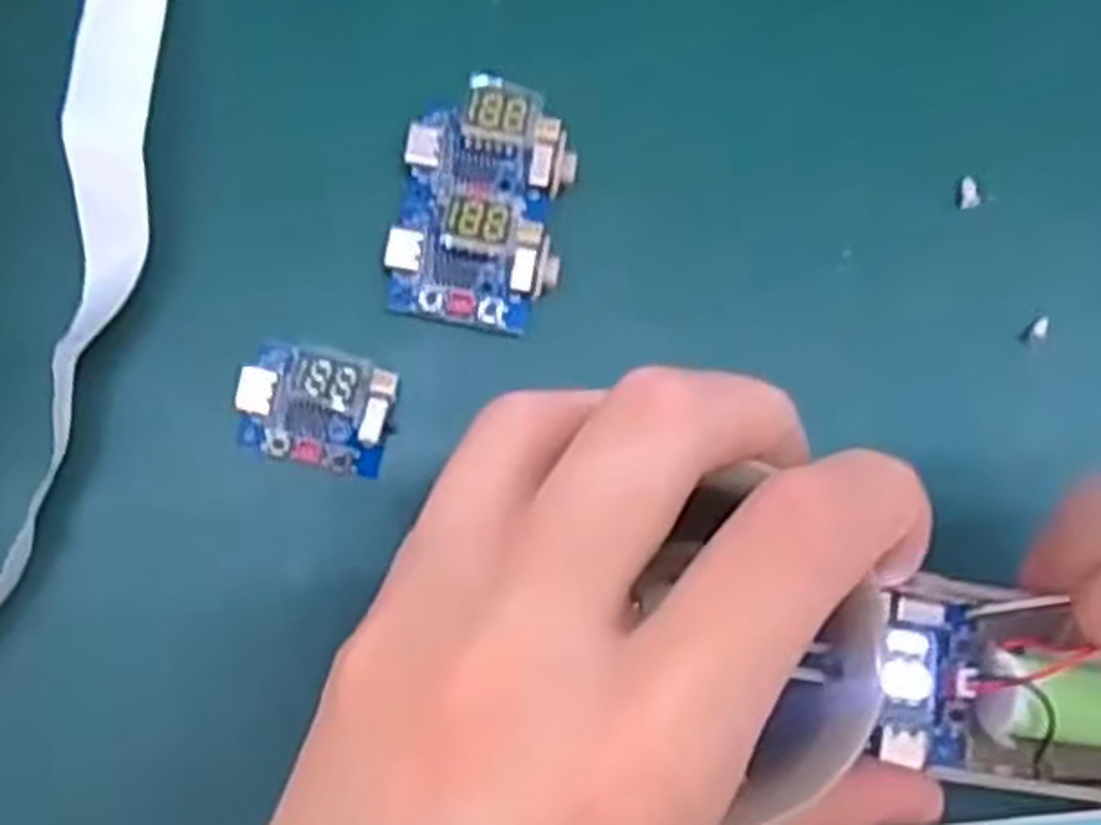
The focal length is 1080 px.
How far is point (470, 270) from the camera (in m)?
0.208
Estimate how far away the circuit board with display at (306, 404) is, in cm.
20.9
